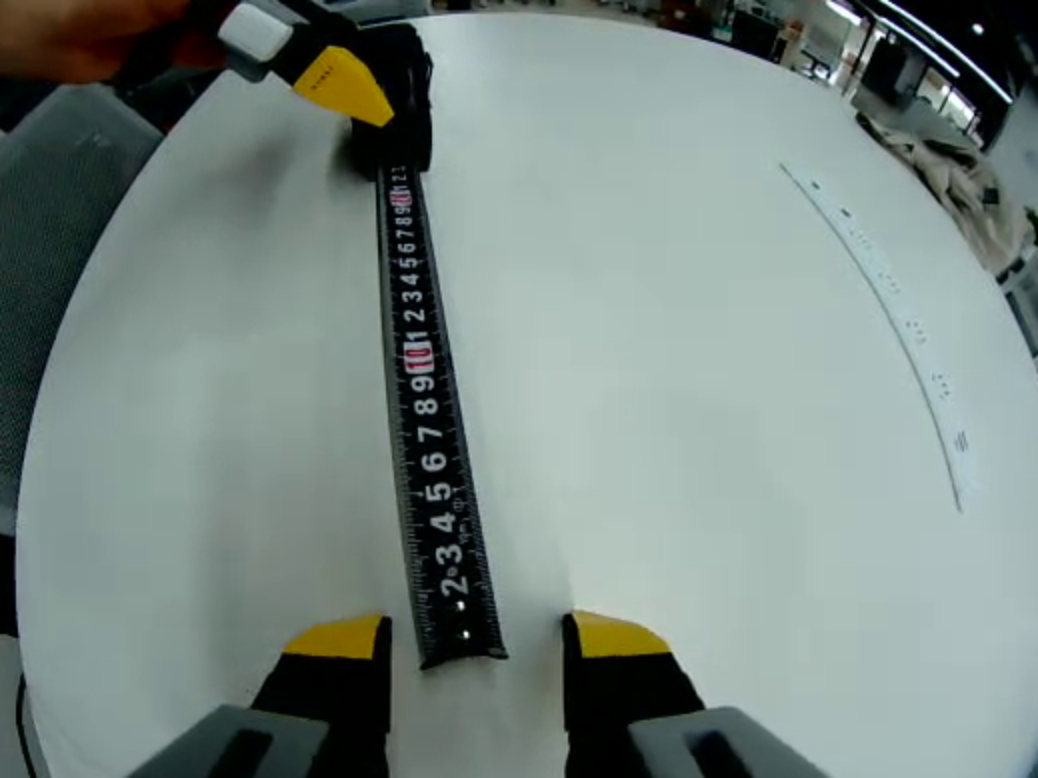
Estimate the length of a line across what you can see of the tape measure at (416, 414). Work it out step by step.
Real span ≈ 2.3 cm
Opposite edges: (391, 418), (458, 408)
Apparent span = √((458 - 391)² + (418 - 408)²) = 68 px
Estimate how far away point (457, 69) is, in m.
0.290
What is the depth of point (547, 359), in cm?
16.5
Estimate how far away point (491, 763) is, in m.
0.107
